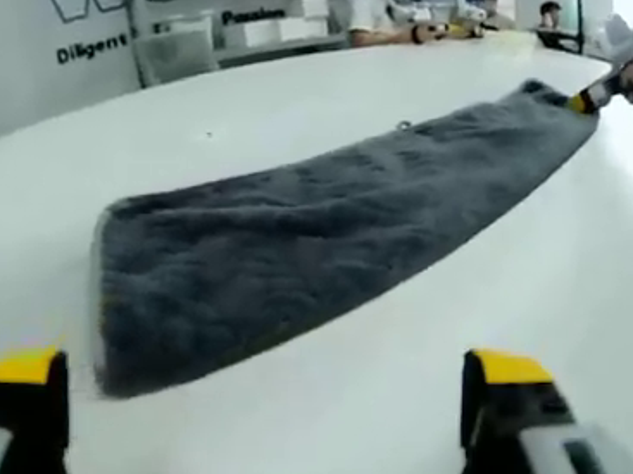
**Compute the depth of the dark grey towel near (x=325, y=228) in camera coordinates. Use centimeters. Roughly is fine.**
25 centimeters.

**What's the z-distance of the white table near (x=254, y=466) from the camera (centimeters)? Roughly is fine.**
13 centimeters.

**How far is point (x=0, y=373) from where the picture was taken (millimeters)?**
71 millimeters.

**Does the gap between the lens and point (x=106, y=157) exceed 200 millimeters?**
Yes.

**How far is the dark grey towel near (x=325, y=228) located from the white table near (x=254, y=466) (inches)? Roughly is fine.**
6 inches.

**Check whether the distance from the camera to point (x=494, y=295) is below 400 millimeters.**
Yes.

